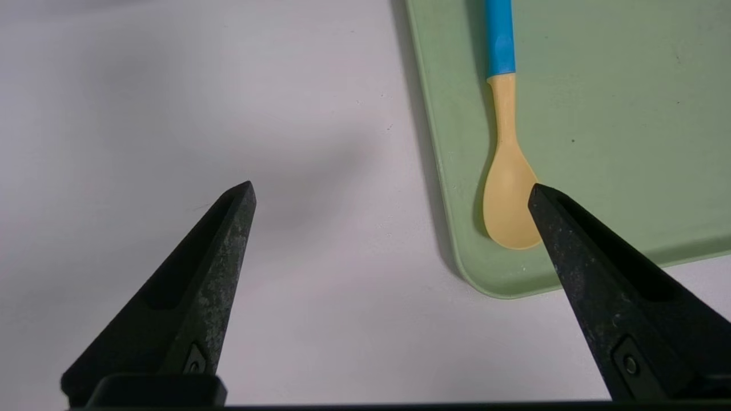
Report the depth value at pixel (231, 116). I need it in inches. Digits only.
9.0

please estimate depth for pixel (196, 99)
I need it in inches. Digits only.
9.0

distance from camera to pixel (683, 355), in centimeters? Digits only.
6.4

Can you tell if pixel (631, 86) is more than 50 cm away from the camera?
No

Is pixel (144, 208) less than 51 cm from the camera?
Yes

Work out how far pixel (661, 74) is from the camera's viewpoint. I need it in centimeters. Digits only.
22.4

